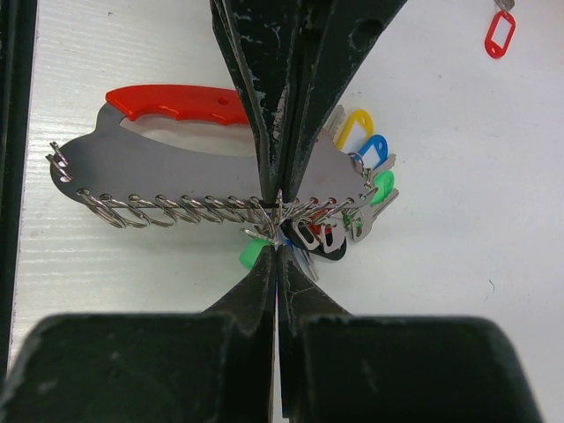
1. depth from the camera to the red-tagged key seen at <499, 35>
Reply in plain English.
Roughly 29.9 centimeters from the viewpoint.
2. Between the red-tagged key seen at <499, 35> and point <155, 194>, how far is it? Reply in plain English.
Looks like 32.5 centimeters.
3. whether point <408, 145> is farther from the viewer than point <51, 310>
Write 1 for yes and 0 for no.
1
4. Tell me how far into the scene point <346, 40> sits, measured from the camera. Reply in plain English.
Close to 8.7 centimeters.
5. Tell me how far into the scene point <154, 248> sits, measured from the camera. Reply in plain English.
Its depth is about 17.9 centimeters.
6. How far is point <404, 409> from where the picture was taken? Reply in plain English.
2.8 centimeters, roughly.
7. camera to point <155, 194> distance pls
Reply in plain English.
It's roughly 14.1 centimeters from the lens.
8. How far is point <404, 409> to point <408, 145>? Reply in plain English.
Somewhere around 24.4 centimeters.
